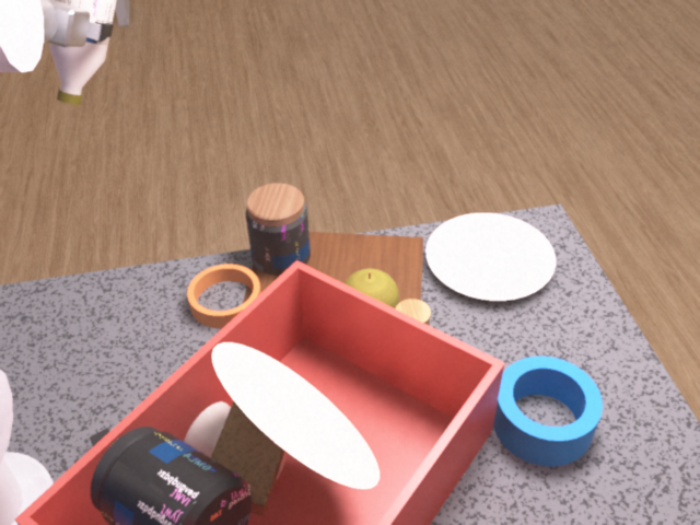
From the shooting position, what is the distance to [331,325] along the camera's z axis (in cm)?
87.0

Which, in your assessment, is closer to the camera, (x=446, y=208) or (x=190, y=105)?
(x=446, y=208)

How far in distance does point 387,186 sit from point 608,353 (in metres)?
1.45

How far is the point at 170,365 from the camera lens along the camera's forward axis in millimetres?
898

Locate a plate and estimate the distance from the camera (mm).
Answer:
[490,256], 1019 mm

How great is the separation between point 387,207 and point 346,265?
3.993 feet

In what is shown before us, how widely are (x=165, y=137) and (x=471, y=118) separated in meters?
1.03

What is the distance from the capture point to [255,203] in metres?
0.95

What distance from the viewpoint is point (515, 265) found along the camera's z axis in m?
1.01

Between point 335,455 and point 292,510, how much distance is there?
116mm

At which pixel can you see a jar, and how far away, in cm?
[166, 483], 59.7 cm

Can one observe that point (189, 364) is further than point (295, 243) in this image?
No

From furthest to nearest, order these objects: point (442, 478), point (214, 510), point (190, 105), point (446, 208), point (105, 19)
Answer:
point (190, 105), point (446, 208), point (105, 19), point (442, 478), point (214, 510)

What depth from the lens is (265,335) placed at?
0.84 meters

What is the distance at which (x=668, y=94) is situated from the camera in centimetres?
263.6

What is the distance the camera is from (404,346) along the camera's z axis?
80.9 cm

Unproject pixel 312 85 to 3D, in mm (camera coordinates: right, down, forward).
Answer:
(-136, -639, 2726)

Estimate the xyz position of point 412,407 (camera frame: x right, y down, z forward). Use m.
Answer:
(0.070, 0.162, 0.844)

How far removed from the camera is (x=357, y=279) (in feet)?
2.97
